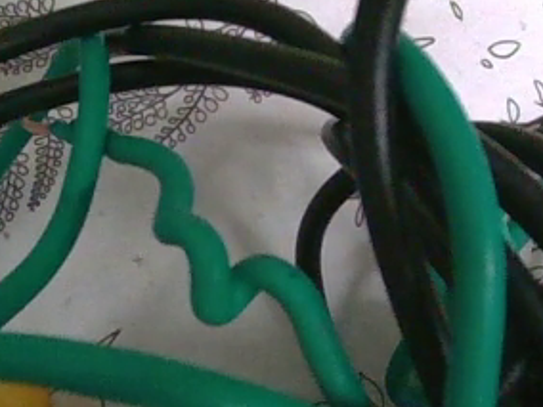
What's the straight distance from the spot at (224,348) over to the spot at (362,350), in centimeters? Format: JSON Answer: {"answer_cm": 2}
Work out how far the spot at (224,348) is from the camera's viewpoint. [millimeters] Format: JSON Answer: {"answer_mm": 104}
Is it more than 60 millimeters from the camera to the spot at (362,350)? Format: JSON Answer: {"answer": true}
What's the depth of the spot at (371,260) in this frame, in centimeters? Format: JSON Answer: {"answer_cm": 11}
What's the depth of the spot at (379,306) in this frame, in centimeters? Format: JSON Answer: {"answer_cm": 11}
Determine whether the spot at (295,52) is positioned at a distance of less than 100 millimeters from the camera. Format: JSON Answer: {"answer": true}
